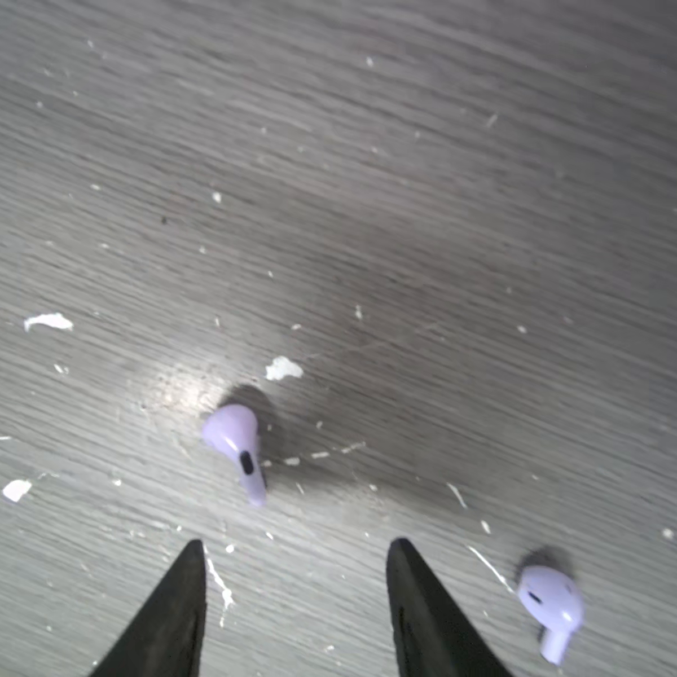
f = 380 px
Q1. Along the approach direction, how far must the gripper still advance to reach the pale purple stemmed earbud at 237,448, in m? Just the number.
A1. 0.022

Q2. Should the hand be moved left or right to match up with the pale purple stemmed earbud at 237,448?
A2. left

